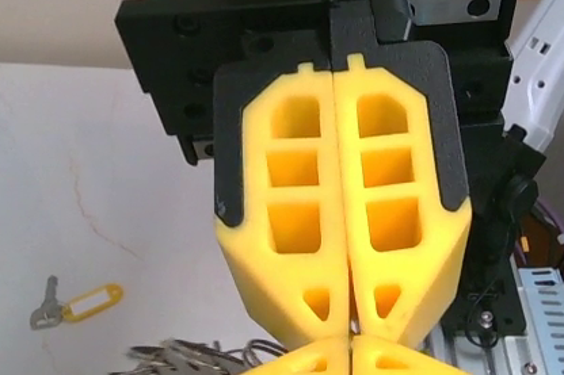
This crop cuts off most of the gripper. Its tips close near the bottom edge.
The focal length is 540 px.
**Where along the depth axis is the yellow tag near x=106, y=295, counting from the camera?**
0.455 meters

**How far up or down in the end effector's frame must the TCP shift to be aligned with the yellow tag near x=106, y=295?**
0.226 meters down

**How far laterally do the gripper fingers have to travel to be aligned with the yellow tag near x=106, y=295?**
0.207 meters to the left

